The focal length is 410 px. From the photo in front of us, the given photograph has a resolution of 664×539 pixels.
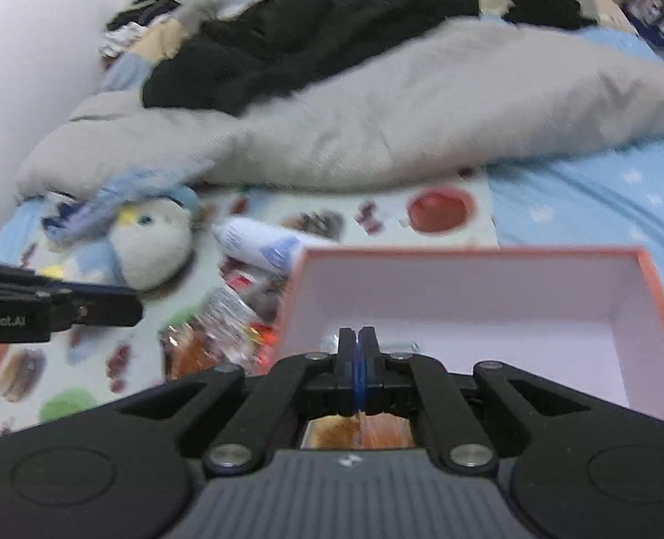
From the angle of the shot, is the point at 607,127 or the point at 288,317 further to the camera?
the point at 607,127

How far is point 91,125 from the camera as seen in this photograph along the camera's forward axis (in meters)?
0.813

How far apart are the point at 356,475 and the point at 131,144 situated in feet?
2.657

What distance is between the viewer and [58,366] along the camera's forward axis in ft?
1.610

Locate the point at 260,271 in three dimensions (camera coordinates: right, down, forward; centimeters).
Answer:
(-9.6, 0.4, 54.1)

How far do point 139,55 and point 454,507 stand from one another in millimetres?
1506

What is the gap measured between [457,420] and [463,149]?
531mm

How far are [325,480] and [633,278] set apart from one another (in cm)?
39.5

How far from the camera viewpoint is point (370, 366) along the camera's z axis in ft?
0.345

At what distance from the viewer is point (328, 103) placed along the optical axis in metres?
0.651

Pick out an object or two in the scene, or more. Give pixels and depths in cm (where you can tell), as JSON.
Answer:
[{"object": "pink-rimmed box", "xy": [644, 339], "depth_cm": 29.8}, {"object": "grey duvet", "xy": [401, 118], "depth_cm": 58.3}, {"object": "plush toy", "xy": [152, 251], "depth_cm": 50.3}, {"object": "white tube", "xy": [260, 243], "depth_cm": 50.4}, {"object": "orange-toned packet", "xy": [357, 432]}]

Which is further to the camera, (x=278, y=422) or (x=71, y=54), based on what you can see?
(x=71, y=54)

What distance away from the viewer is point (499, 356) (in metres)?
0.399

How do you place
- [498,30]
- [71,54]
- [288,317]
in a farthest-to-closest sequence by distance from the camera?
1. [71,54]
2. [498,30]
3. [288,317]

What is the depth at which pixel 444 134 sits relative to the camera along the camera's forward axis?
0.536 m

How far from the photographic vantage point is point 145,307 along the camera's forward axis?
53.9cm

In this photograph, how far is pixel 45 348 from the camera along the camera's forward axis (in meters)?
0.516

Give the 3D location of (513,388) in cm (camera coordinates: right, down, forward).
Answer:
(3.8, 2.5, 7.8)
